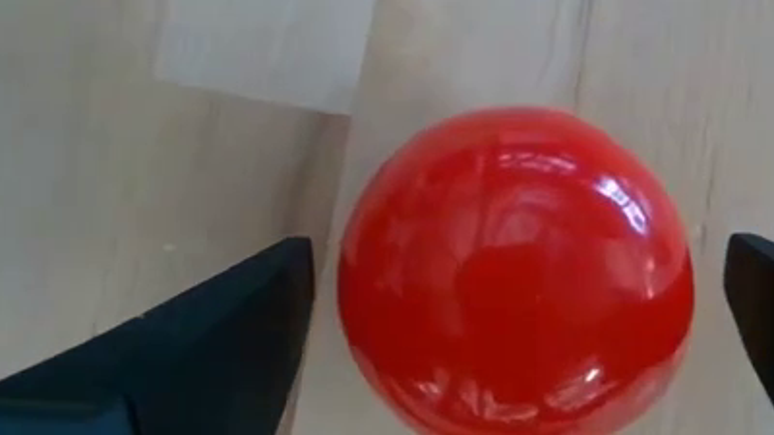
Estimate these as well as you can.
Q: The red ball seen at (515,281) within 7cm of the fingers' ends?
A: Yes.
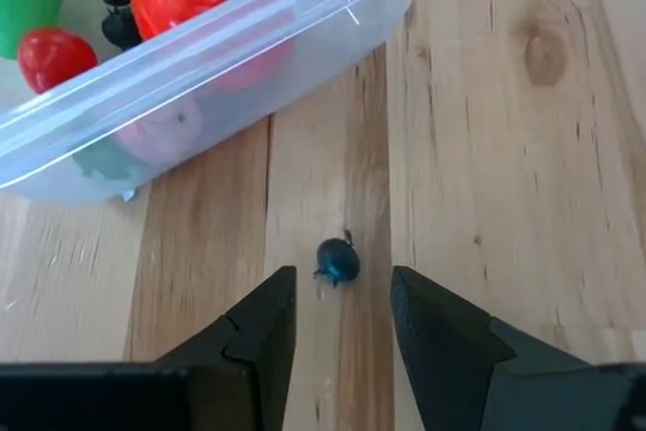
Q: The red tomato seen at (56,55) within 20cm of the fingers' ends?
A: Yes.
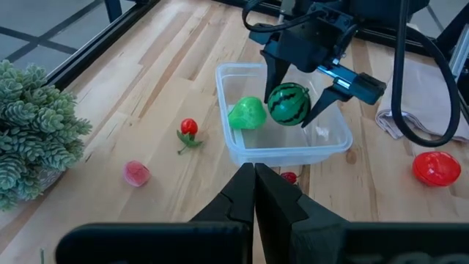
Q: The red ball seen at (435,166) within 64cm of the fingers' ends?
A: Yes.
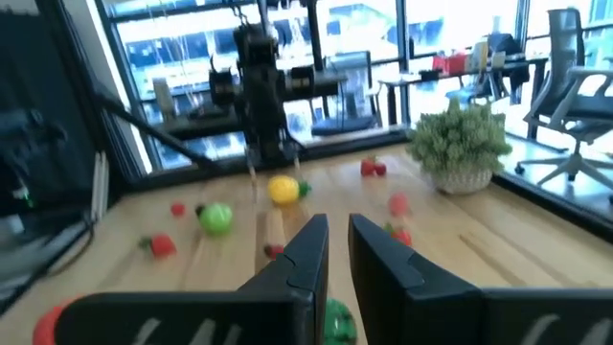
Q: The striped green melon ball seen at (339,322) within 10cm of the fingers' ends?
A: No.
